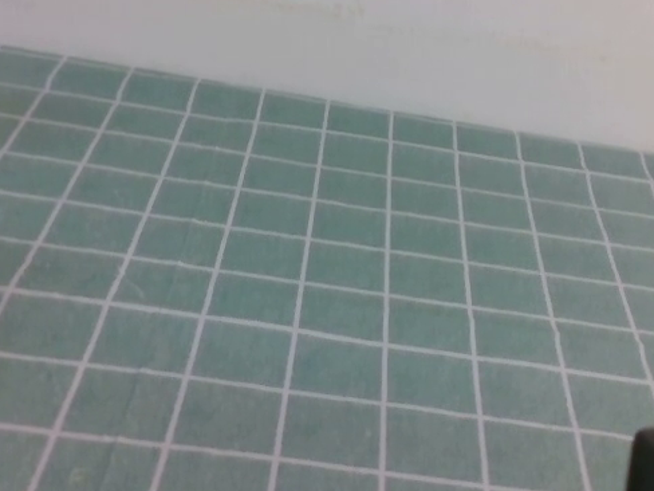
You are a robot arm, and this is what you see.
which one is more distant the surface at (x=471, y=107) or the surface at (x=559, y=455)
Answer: The surface at (x=471, y=107).
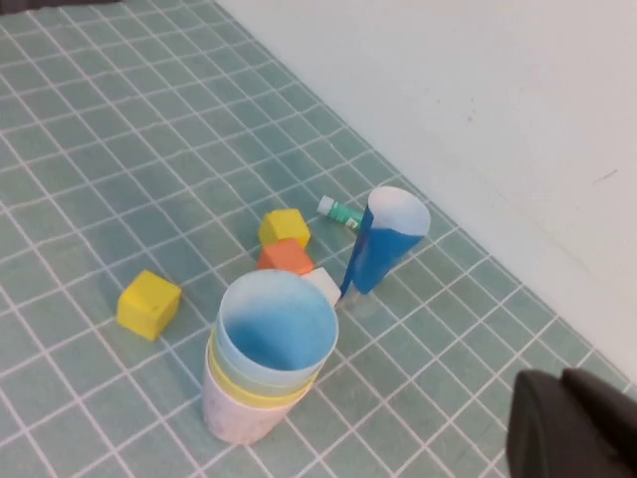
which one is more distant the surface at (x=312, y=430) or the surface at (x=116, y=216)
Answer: The surface at (x=116, y=216).
